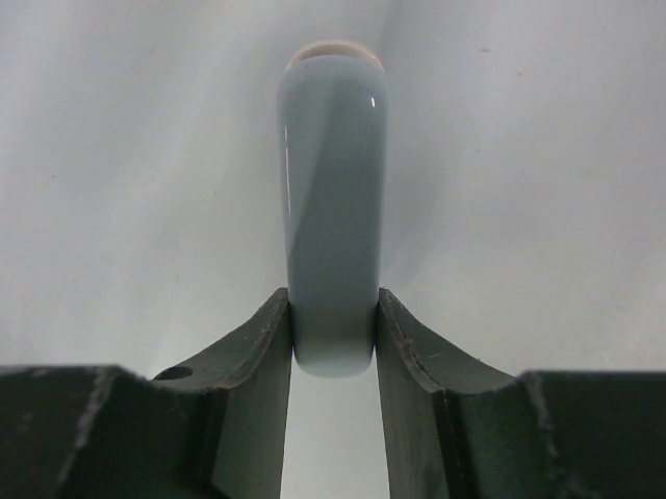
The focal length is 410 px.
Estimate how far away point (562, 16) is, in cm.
15.1
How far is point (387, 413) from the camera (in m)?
0.110
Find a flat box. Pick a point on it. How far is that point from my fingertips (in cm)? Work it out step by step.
Where the fingertips would meet: pixel (327, 291), depth ≈ 14.9 cm
Flat box: pixel (333, 188), depth ≈ 11.0 cm
Ahead = object depth - fingertip depth = 11.0 - 14.9 = -3.9 cm
Right of the fingertips ≈ 0.2 cm
Down from the fingertips ≈ -3.2 cm
Distance = sqrt(ahead^2 + right^2 + down^2) = sqrt((-3.9)^2 + 0.2^2 + (-3.2)^2) = 5.0 cm
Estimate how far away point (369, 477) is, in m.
0.180
